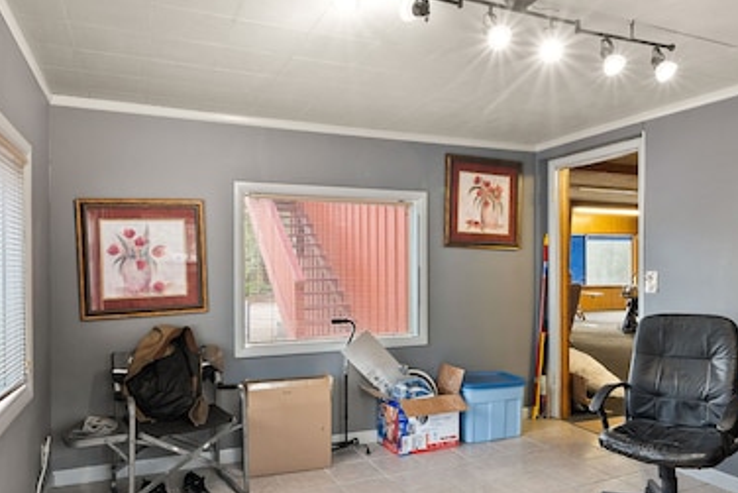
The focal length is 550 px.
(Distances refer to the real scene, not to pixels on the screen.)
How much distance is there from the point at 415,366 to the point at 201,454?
1745mm

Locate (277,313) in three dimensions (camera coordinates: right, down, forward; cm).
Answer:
(-66, 50, 398)

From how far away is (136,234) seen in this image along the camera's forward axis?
3597 mm

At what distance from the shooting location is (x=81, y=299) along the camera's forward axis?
345cm

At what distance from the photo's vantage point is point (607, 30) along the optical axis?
2.50m

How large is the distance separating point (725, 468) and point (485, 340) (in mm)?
1918

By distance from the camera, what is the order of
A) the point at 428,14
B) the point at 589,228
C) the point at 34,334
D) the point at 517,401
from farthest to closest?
the point at 589,228 > the point at 517,401 > the point at 34,334 > the point at 428,14

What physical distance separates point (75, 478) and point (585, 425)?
385 cm

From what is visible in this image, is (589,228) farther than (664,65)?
Yes

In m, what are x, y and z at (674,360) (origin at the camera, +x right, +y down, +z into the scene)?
(1.71, 0.64, 2.96)

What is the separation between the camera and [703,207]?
11.2ft

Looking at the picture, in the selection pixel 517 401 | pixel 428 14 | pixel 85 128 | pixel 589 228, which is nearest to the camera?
pixel 428 14

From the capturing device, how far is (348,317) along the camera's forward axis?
4.18 m

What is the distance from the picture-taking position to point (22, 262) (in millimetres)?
2624

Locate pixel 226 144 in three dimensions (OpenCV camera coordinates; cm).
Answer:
(-98, -69, 386)

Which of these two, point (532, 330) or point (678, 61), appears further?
point (532, 330)

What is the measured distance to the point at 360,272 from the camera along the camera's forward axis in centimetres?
423

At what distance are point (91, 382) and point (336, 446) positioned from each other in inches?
67.1

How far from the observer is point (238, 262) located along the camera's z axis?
3825 millimetres

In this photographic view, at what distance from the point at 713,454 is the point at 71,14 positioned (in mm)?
3446

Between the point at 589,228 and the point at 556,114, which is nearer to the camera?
the point at 556,114

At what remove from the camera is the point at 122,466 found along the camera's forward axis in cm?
347

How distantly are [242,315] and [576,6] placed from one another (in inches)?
108
